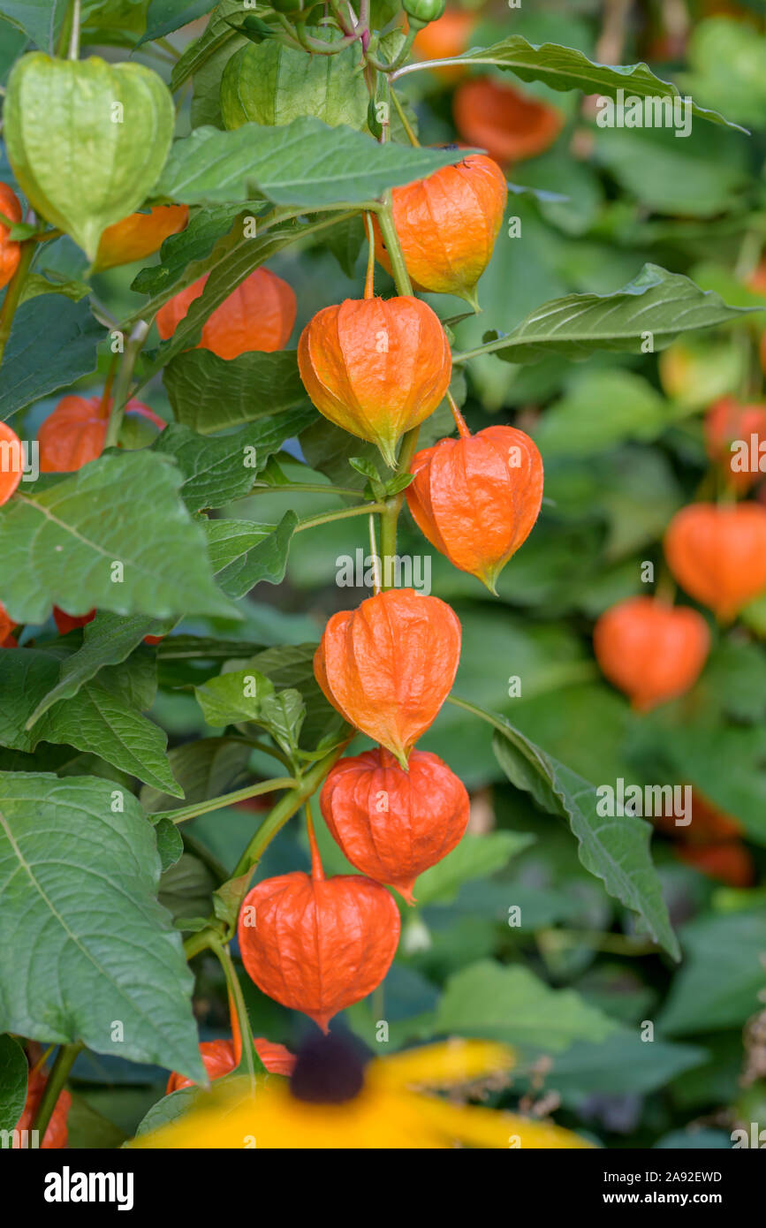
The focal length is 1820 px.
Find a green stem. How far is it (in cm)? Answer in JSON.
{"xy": [237, 1007], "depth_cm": 55.9}
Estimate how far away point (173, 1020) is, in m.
0.475
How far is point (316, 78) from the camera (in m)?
0.556
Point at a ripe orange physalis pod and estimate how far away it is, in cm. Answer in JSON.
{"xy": [318, 940], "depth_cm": 55.1}
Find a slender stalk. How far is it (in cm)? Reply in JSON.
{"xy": [226, 799], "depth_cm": 57.7}
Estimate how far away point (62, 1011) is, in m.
0.482
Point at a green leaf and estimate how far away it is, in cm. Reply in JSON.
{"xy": [571, 72], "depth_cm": 57.0}
